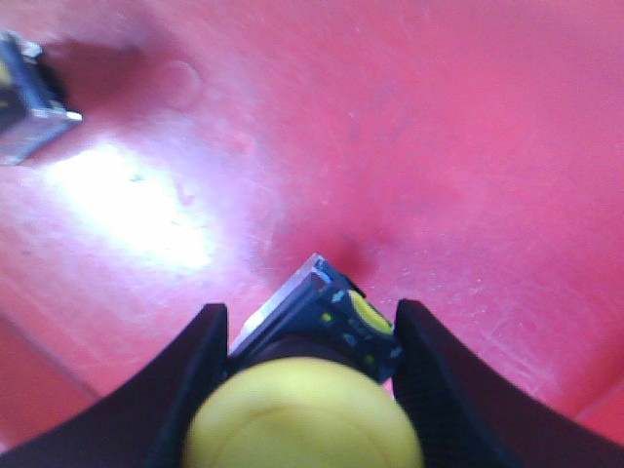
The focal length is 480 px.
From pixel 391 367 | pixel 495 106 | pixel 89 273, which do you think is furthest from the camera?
pixel 89 273

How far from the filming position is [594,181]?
0.497ft

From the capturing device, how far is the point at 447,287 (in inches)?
6.33

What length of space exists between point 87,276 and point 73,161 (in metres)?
0.040

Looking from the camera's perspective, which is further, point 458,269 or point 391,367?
point 458,269

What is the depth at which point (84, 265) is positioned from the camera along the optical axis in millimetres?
172

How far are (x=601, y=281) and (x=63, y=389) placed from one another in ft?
0.607

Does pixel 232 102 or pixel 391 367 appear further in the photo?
pixel 232 102

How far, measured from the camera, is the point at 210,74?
15.8 centimetres

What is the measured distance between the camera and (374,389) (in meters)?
0.085

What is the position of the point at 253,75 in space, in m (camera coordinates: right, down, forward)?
(-0.019, -0.047, 0.156)

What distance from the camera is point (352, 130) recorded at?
0.512 feet

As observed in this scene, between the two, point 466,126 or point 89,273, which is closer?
point 466,126

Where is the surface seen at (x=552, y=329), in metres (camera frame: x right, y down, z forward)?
(0.078, 0.035, 0.160)

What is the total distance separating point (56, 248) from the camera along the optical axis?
0.172 metres

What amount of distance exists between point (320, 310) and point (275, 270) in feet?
0.175

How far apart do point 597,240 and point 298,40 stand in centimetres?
11.3

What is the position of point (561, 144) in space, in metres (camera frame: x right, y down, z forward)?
(0.076, -0.024, 0.151)

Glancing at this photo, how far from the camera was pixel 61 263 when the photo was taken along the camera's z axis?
173 mm

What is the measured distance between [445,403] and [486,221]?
8.3cm

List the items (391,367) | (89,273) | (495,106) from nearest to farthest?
(391,367) → (495,106) → (89,273)

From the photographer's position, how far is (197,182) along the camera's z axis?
0.163 metres

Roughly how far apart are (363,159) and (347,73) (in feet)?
0.090
